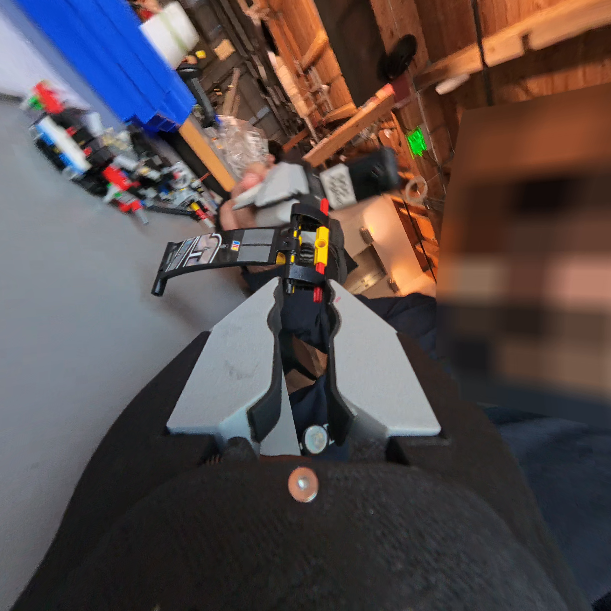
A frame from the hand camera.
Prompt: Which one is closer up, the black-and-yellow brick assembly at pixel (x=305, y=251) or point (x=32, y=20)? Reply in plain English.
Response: Looking at the black-and-yellow brick assembly at pixel (x=305, y=251) and point (x=32, y=20), what sits nearer the lens is the black-and-yellow brick assembly at pixel (x=305, y=251).

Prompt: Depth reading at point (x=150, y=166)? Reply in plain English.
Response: The range from the camera to point (x=150, y=166) is 26 cm.

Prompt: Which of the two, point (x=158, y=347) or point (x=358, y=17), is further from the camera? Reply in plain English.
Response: Of the two, point (x=158, y=347) and point (x=358, y=17), the farther is point (x=358, y=17).

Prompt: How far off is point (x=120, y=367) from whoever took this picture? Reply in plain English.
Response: The estimated depth of point (x=120, y=367) from the camera is 14 cm.

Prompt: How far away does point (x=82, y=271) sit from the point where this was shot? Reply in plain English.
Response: The camera depth at point (x=82, y=271) is 15 cm.

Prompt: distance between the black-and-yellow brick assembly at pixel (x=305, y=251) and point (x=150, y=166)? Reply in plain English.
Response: Going straight from the black-and-yellow brick assembly at pixel (x=305, y=251) to point (x=150, y=166) covers 22 cm.

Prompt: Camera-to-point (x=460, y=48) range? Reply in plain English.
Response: From the lens, point (x=460, y=48) is about 291 cm away.

